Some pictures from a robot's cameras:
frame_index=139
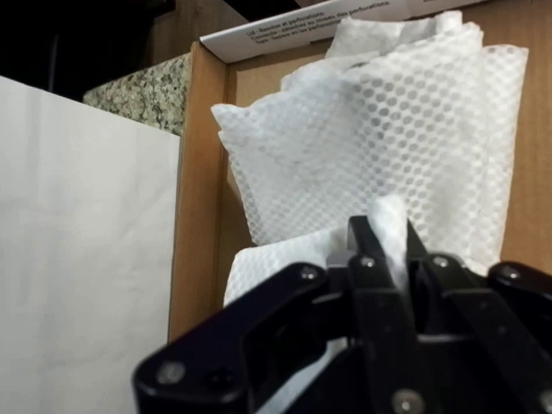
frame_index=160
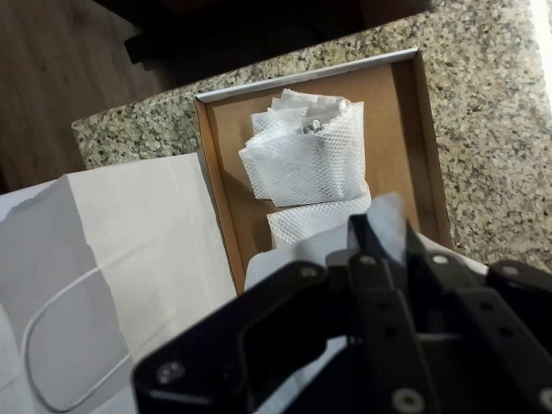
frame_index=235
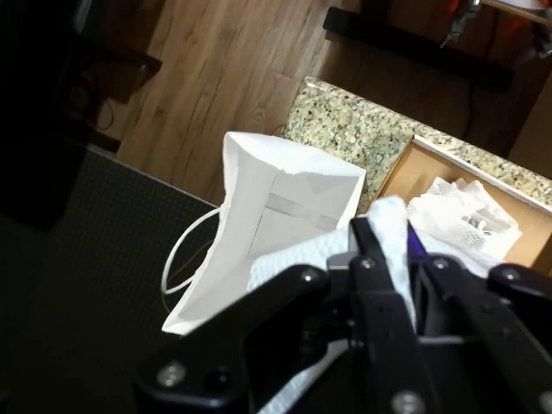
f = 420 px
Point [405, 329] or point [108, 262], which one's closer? Point [405, 329]
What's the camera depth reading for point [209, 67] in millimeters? 1702 mm
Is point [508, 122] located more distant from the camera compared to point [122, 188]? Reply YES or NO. NO
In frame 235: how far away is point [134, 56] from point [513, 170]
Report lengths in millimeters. 1421 mm
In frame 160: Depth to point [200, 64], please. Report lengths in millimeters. 1521 mm
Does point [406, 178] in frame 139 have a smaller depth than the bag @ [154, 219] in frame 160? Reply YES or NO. YES
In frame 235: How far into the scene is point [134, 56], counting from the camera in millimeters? 1632 mm
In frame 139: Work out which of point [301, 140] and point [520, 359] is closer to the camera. Point [520, 359]
